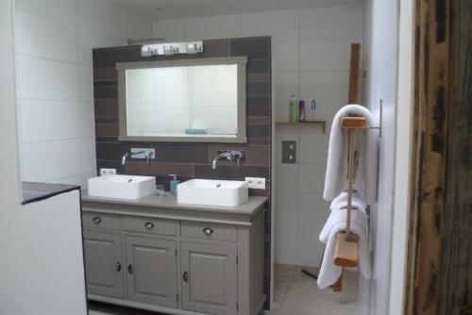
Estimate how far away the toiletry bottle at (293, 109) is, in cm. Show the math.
Edge pixels: (293, 94), (293, 122)
True size ≈ 25.1 cm
Size in the image = 122 − 94 = 28 px
Focal length ≈ 380 px
Depth = focal length × true size ÷ size in the image = 380 × 25.1 ÷ 28 = 340.6 cm
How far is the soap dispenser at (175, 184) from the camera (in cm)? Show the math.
Edge pixels: (175, 174), (174, 195)
True size ≈ 16.7 cm
Size in the image = √((175 − 174)² + (195 − 174)²) = 21 px
Depth = focal length × true size ÷ size in the image = 380 × 16.7 ÷ 21 = 302.2 cm
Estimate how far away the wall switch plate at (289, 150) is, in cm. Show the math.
Edge pixels: (289, 140), (288, 163)
True size ≈ 22.3 cm
Size in the image = √((289 − 288)² + (163 − 140)²) = 23 px
Depth = focal length × true size ÷ size in the image = 380 × 22.3 ÷ 23 = 368.4 cm
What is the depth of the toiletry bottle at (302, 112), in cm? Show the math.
Edge pixels: (301, 99), (301, 121)
True size ≈ 19.8 cm
Size in the image = 121 − 99 = 22 px
Depth = focal length × true size ÷ size in the image = 380 × 19.8 ÷ 22 = 342.0 cm
